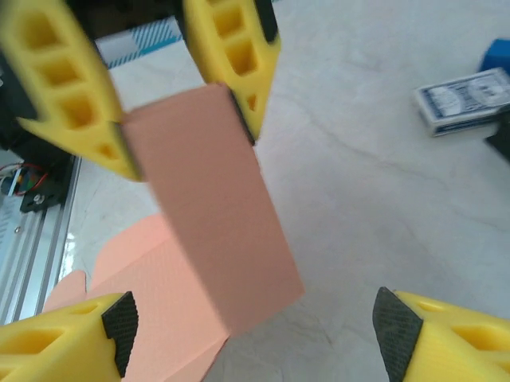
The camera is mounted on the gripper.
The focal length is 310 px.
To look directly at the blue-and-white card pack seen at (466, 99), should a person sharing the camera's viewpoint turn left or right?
right
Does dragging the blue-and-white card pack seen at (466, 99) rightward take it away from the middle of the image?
yes
